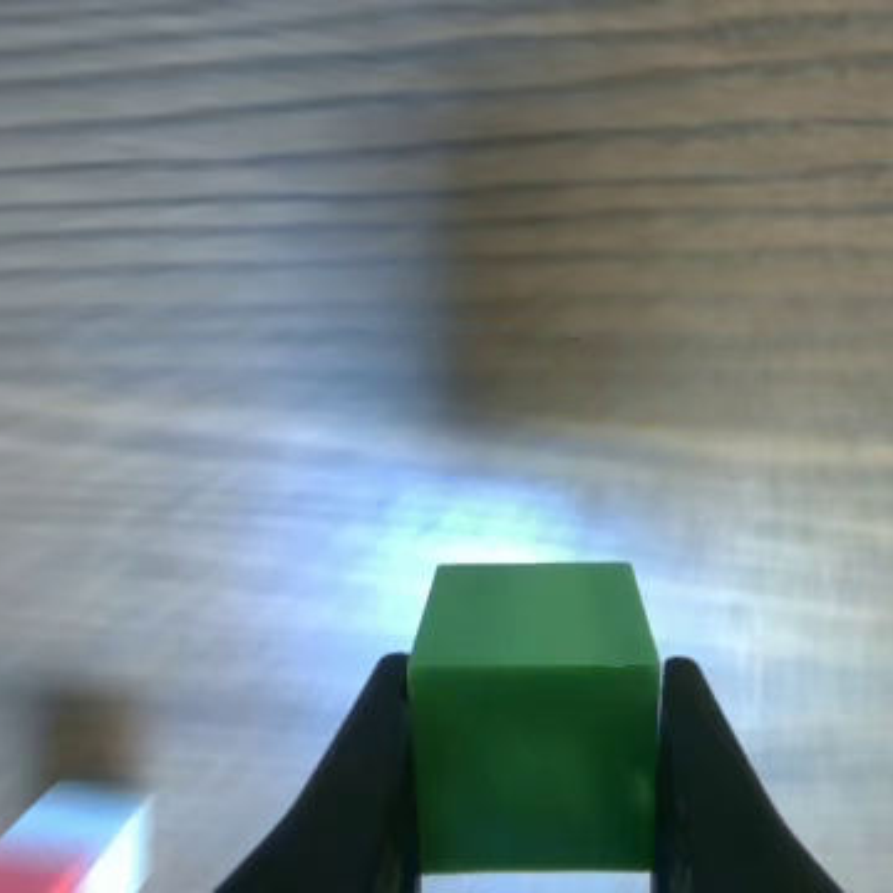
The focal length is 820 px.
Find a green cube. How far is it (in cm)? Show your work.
Pixel: (532, 661)
Edge pixels: (413, 719), (656, 716)
Apparent span = √((656 − 413)² + (719 − 716)²) = 243 px
Real span ≈ 2.5 cm
Distance = focal length × real span ÷ apparent span = 820 × 2.5 ÷ 243 = 8.4 cm
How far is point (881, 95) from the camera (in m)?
0.173
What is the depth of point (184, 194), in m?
0.181
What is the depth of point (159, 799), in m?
0.208
